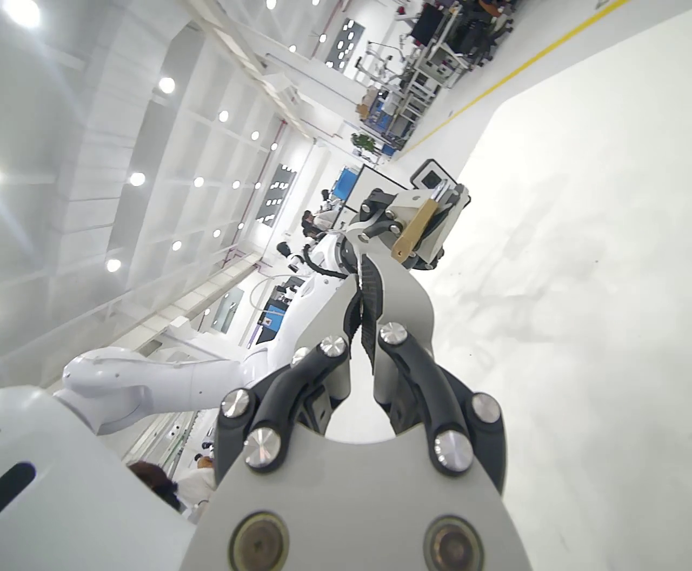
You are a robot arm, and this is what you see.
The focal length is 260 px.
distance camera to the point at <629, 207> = 21 centimetres
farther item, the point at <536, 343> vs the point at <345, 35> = the point at <345, 35>
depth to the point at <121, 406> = 44 centimetres
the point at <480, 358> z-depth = 29 centimetres
